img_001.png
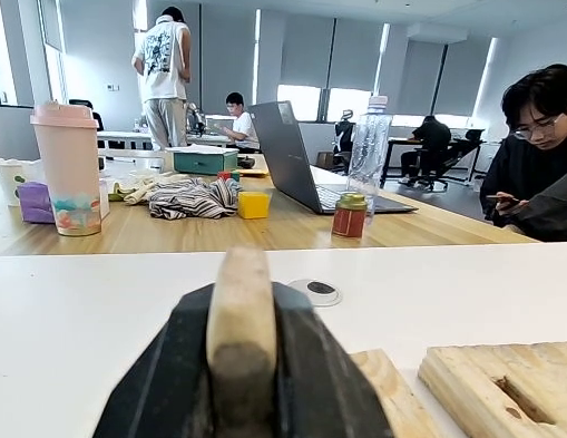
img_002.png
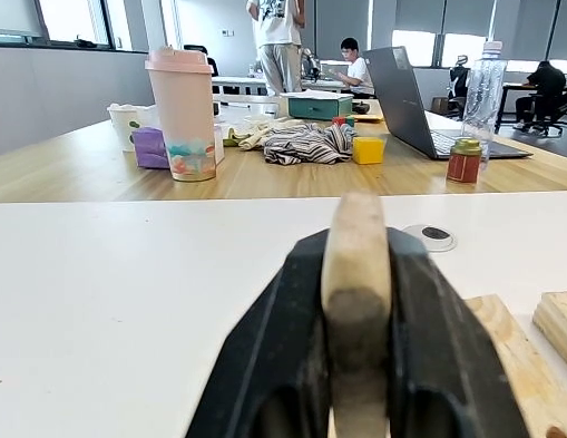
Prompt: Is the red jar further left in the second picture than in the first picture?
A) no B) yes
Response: A

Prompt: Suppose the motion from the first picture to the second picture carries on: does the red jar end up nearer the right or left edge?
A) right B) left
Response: A

